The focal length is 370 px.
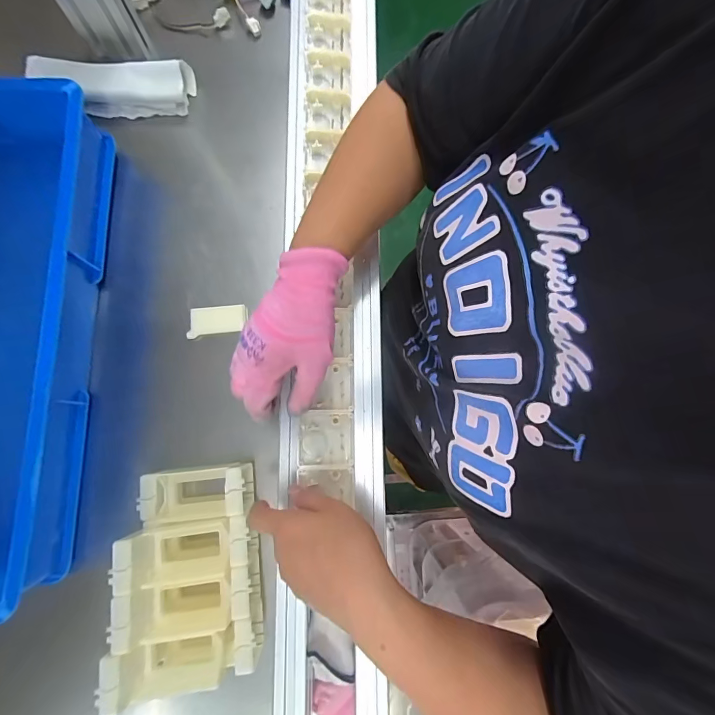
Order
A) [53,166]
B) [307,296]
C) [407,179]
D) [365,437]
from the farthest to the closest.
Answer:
[53,166] > [365,437] > [407,179] > [307,296]

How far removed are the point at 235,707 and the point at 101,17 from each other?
96.0 centimetres

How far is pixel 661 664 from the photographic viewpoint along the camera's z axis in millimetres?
151

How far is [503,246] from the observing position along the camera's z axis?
216mm

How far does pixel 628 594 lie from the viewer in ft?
0.535

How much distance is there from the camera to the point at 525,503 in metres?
0.204

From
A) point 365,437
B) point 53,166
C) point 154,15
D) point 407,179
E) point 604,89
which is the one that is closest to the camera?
point 604,89

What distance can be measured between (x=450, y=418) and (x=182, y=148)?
1.894 ft

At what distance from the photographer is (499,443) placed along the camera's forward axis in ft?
0.701

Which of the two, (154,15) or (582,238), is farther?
(154,15)

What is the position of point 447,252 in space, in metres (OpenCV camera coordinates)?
(0.060, -0.070, 0.249)

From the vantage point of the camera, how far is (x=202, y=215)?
1.791 feet

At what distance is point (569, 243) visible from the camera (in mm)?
190

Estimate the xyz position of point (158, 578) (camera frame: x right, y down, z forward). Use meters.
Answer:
(-0.204, 0.226, 0.383)

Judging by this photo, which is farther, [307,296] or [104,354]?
[104,354]

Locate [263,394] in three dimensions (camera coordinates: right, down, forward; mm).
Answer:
(-76, 30, 300)

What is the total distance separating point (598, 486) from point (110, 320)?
58.8cm

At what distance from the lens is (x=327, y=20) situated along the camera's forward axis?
434mm

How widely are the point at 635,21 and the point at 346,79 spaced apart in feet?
1.150

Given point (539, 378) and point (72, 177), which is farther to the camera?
point (72, 177)

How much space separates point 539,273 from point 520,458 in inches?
3.93

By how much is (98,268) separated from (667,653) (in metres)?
0.630

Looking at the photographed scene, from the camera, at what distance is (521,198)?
0.208 metres
